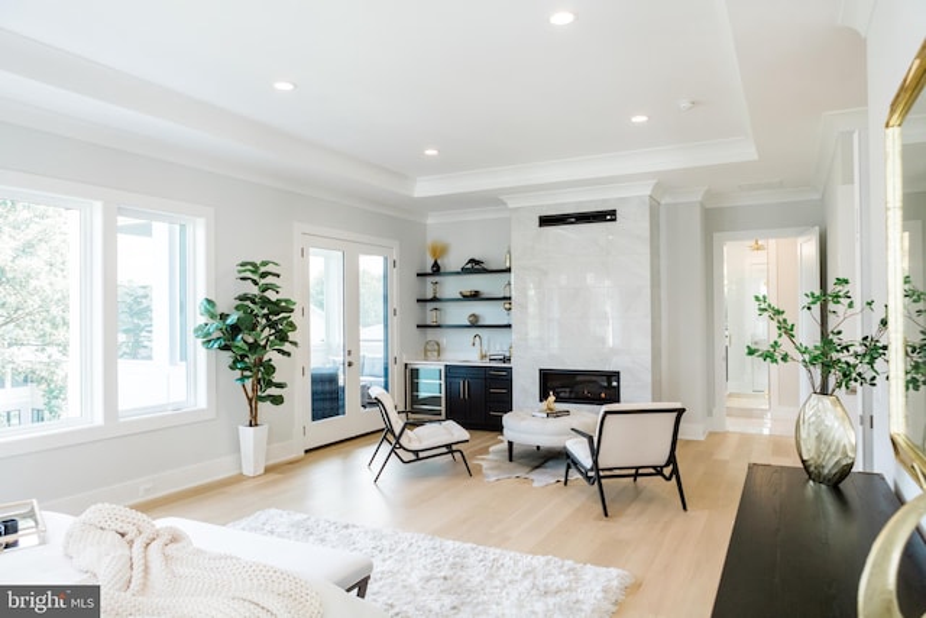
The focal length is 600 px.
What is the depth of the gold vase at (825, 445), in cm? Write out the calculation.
Edges: (825, 394), (825, 485)
True span: about 32.1 cm
Span in pixels = 485 - 394 = 91 px
Depth = focal length * true span / span in pixels = 600 * 32.1 / 91 = 211.6 cm
